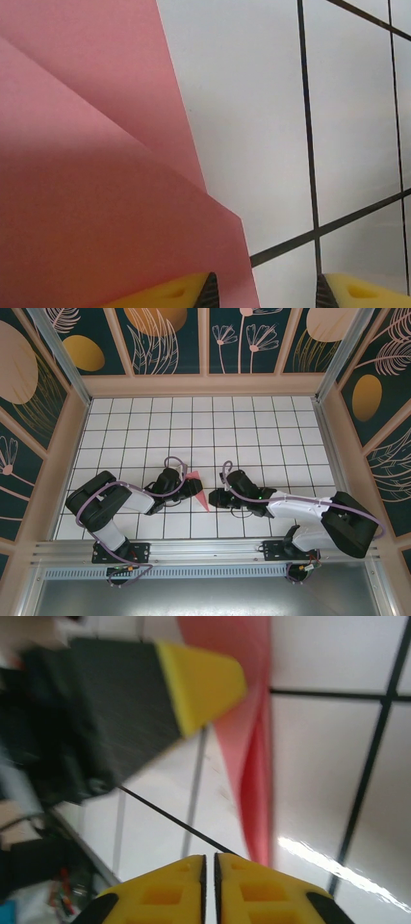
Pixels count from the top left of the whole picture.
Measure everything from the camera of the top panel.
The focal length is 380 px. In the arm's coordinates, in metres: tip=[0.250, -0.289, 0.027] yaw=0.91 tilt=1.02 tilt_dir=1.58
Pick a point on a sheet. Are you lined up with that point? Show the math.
Sheet: at (70, 188)
Spot straight below the gripper: (216, 279)
Gap right in the image ≈ -0.041 m
Gap up in the image ≈ 0.025 m
Image right, in the arm's axes = (cos(yaw), sin(yaw)) = (cos(0.91), sin(0.91)) = (0.614, 0.790)
Image up, in the arm's axes = (-sin(yaw), cos(yaw)) = (-0.790, 0.614)
Move = gap right × image right + gap up × image up = -0.041 × (0.614, 0.790) + 0.025 × (-0.790, 0.614) = (-0.045, -0.017) m
Target = tip + move = (0.250, -0.289) + (-0.045, -0.017) = (0.205, -0.306) m
Length of the move = √((-0.045)² + (-0.017)²) = 0.048 m
Lined up (within 0.02 m)? 0.048 ≥ 0.02, so no
